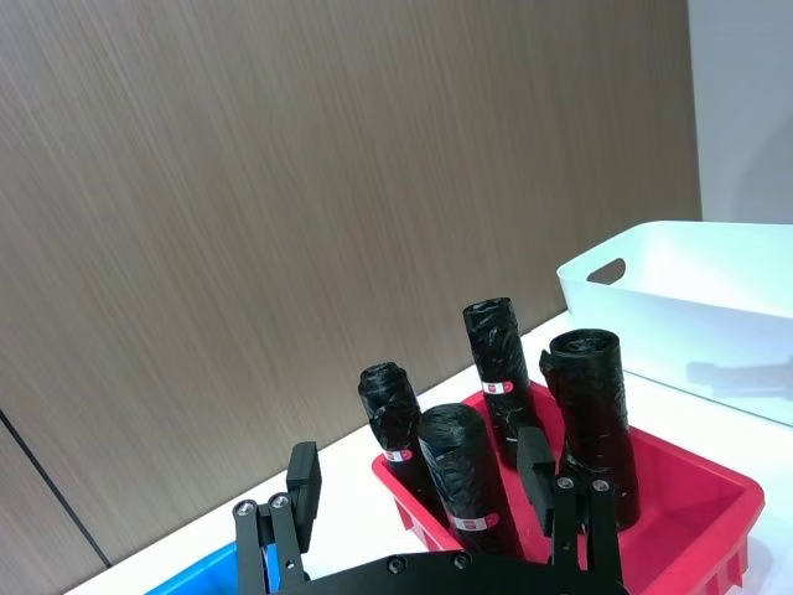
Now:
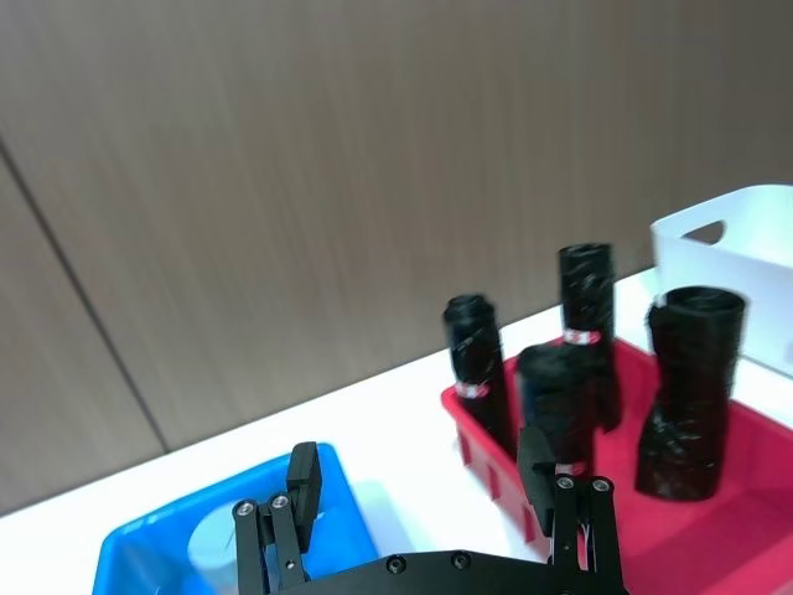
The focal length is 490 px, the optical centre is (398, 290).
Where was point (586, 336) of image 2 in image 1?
[500, 387]
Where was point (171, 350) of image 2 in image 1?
[104, 457]
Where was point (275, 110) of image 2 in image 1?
[187, 212]
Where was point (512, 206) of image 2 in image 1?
[429, 269]
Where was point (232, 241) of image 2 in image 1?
[157, 340]
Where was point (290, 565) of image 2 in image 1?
on the gripper
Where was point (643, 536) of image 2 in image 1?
hidden
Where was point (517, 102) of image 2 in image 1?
[417, 176]
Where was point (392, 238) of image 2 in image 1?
[317, 315]
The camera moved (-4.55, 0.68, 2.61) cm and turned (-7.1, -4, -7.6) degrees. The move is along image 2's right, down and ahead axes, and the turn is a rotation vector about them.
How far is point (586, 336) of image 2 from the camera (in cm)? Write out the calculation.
Same point in image 1: (500, 387)
Lens distortion: small
Without the rotation = (500, 387) rotated by (7.1, 4, 7.6) degrees = (524, 341)
Parallax in x = 524 - 586 = -62 px
Pixels from centre = 524 - 398 = 126 px
Depth = (focal length · move right - pixels from centre · move ahead) / parallax = (490 · (-4.55) - 126 · 2.61) / (-62) = (-2229.5 - 328.86) / (-62) = -2558.36 / (-62) = 41.3 cm
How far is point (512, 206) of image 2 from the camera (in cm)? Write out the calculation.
Same point in image 1: (429, 269)
Lens distortion: small
Without the rotation = (429, 269) rotated by (7.1, 4, 7.6) degrees = (471, 214)
Parallax in x = 471 - 512 = -41 px
Pixels from centre = 471 - 398 = 73 px
Depth = (focal length · move right - pixels from centre · move ahead) / parallax = (490 · (-4.55) - 73 · 2.61) / (-41) = (-2229.5 - 190.53) / (-41) = -2420.03 / (-41) = 59.0 cm
